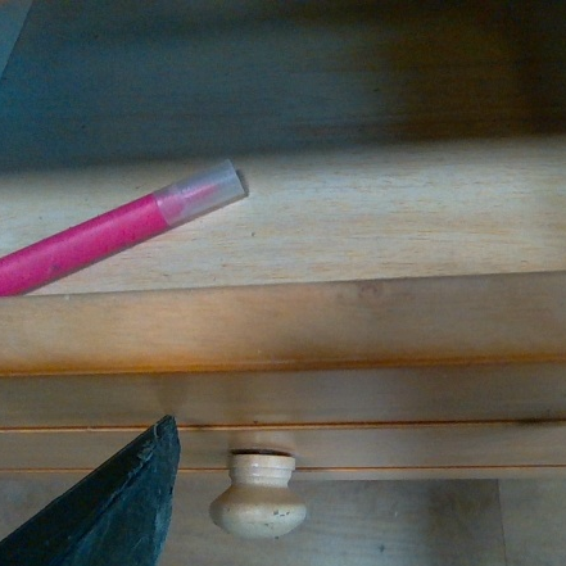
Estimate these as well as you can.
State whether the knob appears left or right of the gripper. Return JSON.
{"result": "left"}
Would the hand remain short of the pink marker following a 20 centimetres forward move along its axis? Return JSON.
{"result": false}
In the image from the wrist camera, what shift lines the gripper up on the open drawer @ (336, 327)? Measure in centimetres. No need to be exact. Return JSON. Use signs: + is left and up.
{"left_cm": 1, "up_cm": 3}
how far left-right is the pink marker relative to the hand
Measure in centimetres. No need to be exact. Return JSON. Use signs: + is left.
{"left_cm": 10}
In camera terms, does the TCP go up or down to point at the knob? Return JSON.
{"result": "down"}
